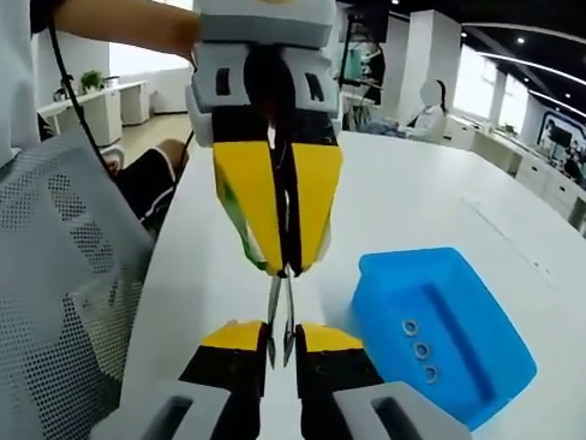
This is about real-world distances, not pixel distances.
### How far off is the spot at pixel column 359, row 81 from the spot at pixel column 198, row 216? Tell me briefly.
Best guess: 195.7cm.

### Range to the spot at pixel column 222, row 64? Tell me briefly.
11.2cm from the camera.

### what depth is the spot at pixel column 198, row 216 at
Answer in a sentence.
The depth is 31.7cm.

